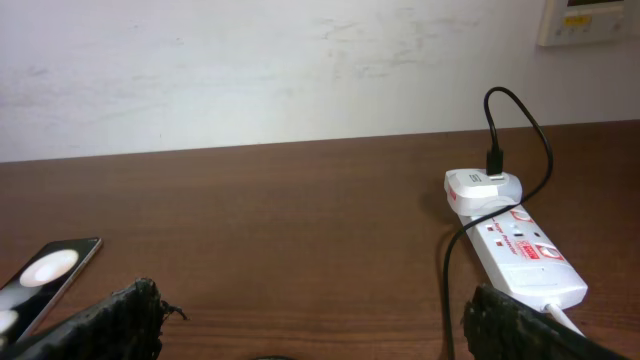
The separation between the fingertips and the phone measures 39.2 centimetres.
